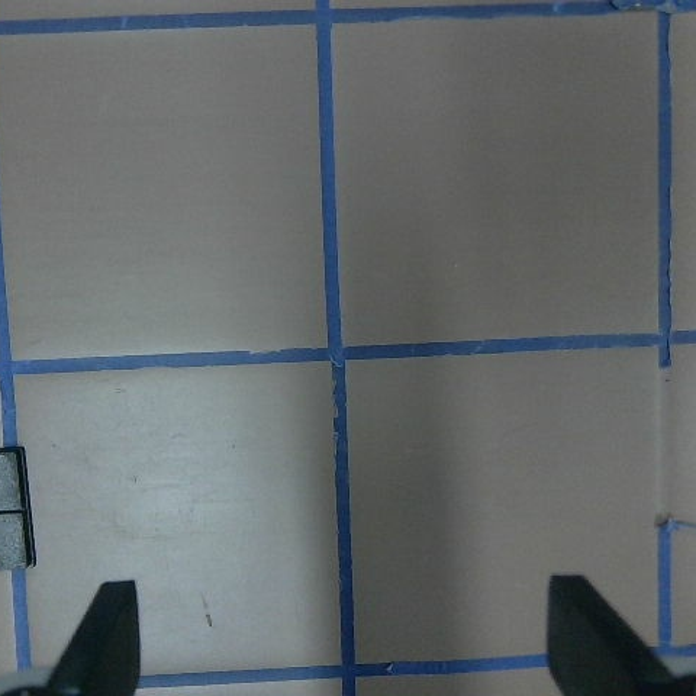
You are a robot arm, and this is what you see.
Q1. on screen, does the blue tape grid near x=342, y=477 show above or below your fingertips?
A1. above

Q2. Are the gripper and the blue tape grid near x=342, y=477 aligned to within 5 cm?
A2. nope

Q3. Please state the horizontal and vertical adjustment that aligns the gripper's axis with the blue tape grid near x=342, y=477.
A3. right 2.7 cm / down 7.4 cm

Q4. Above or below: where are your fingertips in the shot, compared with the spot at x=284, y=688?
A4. above

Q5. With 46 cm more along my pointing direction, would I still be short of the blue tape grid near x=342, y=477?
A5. nope

